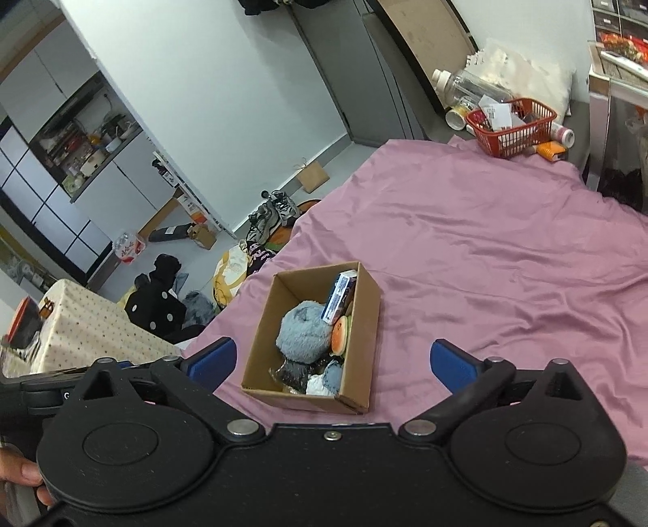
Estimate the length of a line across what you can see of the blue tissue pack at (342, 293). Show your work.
Physical size ≈ 8.1 cm
Endpoints: (330, 324), (352, 270)
Size in pixels = √((352 − 330)² + (324 − 270)²) = 58 px
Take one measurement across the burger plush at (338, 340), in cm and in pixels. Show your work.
Physical size ≈ 5.4 cm
Endpoints: (336, 355), (343, 315)
Size in pixels = √((343 − 336)² + (355 − 315)²) = 41 px
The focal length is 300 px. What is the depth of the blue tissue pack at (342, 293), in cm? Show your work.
Depth = focal length × physical size ÷ size in pixels = 300 × 8.1 ÷ 58 = 41.9 cm
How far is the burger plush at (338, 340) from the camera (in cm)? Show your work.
Depth = focal length × physical size ÷ size in pixels = 300 × 5.4 ÷ 41 = 39.5 cm
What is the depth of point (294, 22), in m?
1.21
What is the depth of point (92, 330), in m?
0.61
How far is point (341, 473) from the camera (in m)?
0.04
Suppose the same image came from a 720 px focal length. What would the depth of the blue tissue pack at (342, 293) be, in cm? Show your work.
Depth = focal length × physical size ÷ size in pixels = 720 × 8.1 ÷ 58 = 100.6 cm
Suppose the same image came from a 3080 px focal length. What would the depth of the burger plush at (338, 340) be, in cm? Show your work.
Depth = focal length × physical size ÷ size in pixels = 3080 × 5.4 ÷ 41 = 405.7 cm
